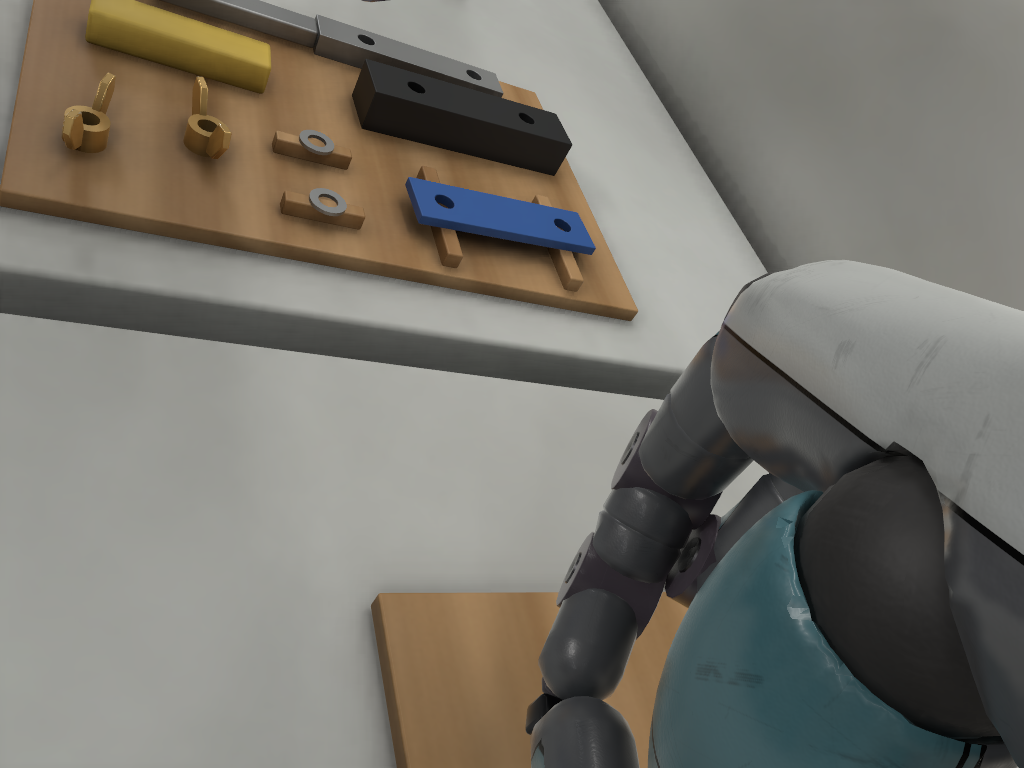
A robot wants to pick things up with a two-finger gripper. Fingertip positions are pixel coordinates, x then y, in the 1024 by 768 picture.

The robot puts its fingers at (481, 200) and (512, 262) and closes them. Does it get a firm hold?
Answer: Yes

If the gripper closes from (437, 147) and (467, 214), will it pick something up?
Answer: No

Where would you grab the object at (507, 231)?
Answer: [[462, 177], [506, 282]]

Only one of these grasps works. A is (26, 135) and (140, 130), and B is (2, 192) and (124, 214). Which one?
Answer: A

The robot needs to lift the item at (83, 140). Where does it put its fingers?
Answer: [[30, 116], [140, 143]]

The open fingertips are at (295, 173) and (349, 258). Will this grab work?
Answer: Yes

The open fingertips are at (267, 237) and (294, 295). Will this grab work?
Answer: No

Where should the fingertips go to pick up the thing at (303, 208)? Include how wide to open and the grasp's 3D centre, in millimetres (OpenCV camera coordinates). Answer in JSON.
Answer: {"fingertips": [[302, 185], [338, 245]], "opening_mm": 38, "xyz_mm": [-82, -72, 374]}

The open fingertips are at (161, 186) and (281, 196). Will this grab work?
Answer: No

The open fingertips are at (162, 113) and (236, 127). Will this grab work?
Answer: Yes

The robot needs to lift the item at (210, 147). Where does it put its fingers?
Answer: [[140, 123], [259, 145]]

